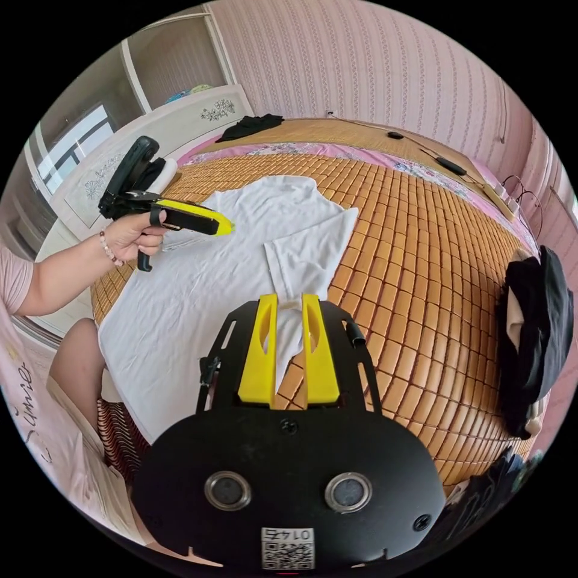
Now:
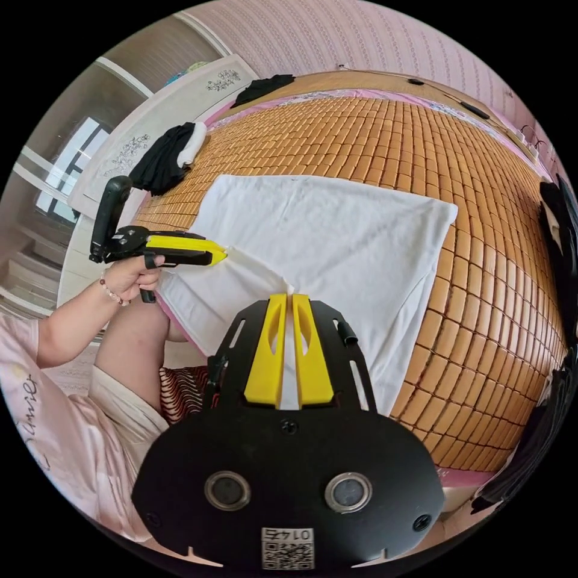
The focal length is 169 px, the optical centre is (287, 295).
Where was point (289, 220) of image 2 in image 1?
[184, 313]
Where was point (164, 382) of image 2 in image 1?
[100, 413]
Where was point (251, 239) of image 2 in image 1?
[158, 321]
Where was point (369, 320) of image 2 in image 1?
hidden
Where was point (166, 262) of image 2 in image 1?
moved
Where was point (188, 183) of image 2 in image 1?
hidden
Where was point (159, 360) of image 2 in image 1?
[97, 391]
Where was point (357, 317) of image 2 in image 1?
hidden
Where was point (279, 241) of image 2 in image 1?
[173, 332]
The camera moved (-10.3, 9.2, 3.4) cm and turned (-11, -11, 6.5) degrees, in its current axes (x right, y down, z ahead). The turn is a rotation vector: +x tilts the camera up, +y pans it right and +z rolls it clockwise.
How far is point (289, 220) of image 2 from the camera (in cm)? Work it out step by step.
Same point in image 1: (184, 313)
Lens distortion: too large to triangulate
Depth by eye ≈ 20.7 cm
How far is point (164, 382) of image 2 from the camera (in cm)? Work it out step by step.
Same point in image 1: (100, 413)
Lens distortion: too large to triangulate
Depth by eye ≈ 27.0 cm
